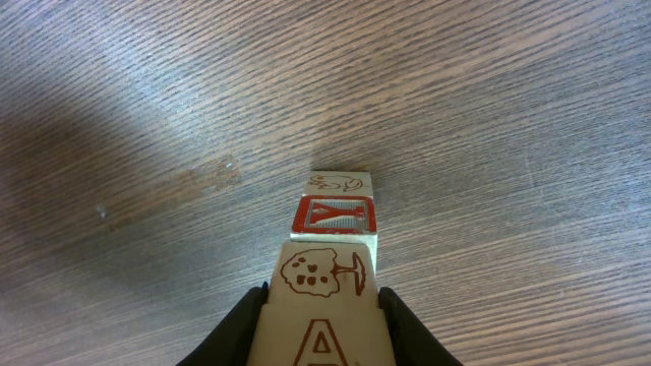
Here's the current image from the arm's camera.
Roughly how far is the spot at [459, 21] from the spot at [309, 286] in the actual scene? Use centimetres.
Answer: roughly 12.1 cm
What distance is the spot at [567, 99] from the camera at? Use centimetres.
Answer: roughly 14.3 cm
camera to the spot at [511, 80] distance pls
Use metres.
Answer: roughly 0.143 m
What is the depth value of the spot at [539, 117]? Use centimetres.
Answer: roughly 14.7 cm
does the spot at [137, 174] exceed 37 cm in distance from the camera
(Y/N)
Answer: N
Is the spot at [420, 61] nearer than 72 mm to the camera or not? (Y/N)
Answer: N
